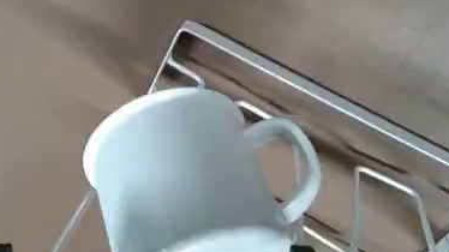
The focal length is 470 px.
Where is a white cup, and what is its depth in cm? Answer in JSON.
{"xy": [195, 209], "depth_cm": 15.8}
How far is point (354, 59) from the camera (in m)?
0.270
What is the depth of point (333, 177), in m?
0.315
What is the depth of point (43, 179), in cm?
39.2
